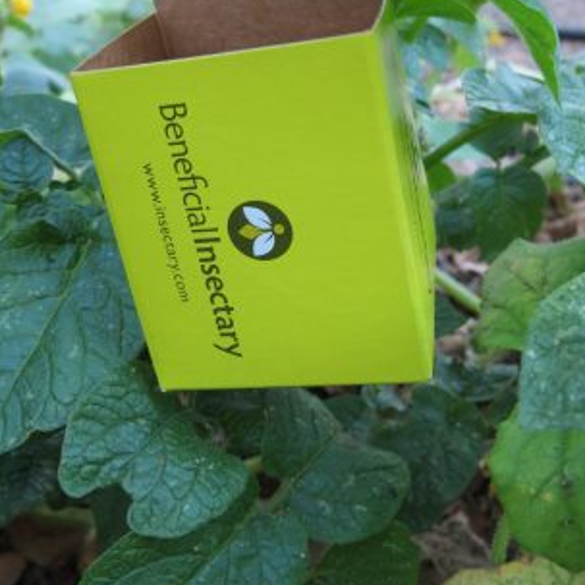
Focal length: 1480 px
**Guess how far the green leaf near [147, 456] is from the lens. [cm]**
Around 36.4 cm.

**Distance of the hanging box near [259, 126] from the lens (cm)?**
Around 33.1 cm.

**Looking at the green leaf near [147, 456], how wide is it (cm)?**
Around 3.3 cm.

